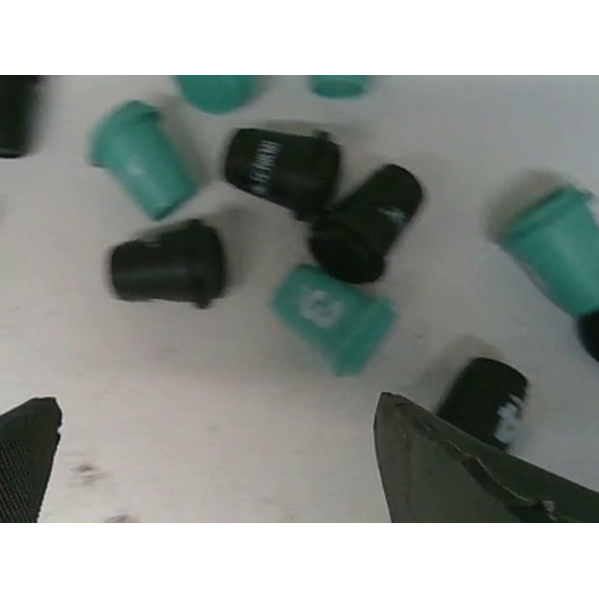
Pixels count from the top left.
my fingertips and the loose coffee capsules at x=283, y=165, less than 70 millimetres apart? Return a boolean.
false
